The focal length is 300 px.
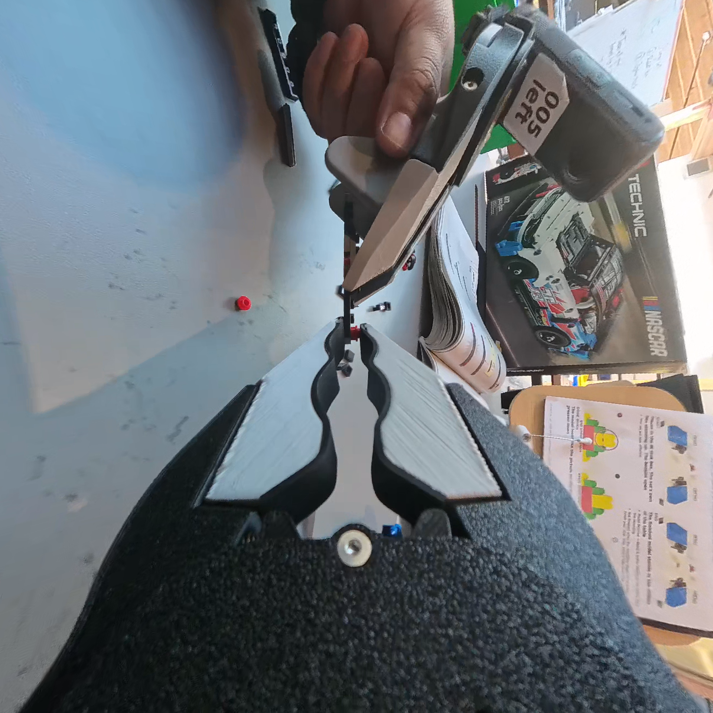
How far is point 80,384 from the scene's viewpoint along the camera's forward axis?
0.111m

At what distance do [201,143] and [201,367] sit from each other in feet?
0.380

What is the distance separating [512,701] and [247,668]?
0.111ft

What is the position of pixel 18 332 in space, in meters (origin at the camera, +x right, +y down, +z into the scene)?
(-0.113, -0.008, 0.100)

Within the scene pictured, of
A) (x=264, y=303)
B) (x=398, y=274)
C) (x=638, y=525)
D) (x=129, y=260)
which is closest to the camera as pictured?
(x=129, y=260)

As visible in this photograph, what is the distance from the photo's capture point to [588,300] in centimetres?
49.5

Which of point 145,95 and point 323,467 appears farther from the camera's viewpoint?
point 145,95

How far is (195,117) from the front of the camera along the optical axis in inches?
6.00

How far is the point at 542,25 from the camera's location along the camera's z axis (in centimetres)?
16.0

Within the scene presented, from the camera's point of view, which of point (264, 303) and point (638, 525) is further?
point (638, 525)

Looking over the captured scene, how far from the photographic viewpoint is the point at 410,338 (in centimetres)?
32.8

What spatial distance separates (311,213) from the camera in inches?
8.50

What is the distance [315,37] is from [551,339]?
0.515 metres

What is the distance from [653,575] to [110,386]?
25.30 inches

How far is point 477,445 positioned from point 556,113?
0.661ft

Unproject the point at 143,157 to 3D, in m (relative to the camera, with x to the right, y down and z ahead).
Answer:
(-0.095, -0.089, 0.133)

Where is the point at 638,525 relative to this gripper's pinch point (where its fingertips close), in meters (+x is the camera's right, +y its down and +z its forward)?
(0.392, 0.248, 0.262)

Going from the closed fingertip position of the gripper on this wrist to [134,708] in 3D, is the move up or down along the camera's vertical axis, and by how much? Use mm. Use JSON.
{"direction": "down", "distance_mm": 57}

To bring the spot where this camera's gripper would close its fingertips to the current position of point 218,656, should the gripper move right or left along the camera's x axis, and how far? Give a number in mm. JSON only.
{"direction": "left", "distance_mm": 18}

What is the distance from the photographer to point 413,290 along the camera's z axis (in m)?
0.341

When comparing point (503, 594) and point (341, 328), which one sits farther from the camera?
point (341, 328)

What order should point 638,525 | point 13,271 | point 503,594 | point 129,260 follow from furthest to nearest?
point 638,525 → point 129,260 → point 13,271 → point 503,594

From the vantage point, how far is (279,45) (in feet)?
0.647

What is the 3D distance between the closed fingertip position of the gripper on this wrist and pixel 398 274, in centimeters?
18.5

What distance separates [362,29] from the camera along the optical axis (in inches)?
5.80

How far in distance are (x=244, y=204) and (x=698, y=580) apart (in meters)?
0.688

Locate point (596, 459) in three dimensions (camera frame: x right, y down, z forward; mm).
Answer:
(346, 148, 431)
